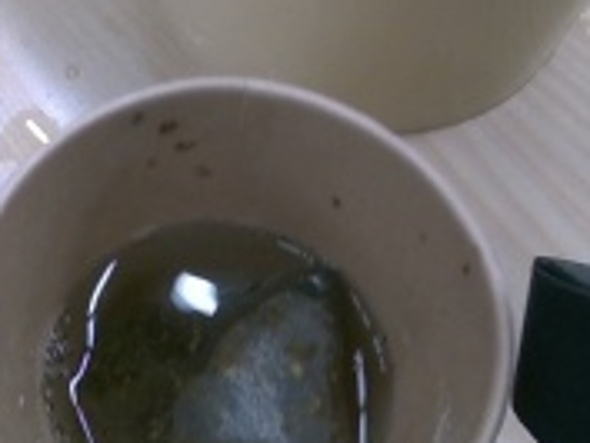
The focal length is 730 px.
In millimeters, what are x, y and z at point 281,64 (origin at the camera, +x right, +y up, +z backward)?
(-4, 42, -199)

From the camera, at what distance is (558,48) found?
244mm

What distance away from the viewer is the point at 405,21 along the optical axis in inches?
7.01

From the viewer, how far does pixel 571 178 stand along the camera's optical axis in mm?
221

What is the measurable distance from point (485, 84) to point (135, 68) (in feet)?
0.327

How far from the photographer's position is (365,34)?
0.599 ft

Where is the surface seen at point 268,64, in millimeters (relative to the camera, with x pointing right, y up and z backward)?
(-8, 43, -201)

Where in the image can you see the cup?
(231, 331)

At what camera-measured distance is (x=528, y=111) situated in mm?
230

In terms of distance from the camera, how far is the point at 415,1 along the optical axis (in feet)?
0.566

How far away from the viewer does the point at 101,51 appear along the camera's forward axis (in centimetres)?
21.8

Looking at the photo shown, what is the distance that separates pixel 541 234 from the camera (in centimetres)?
21.0
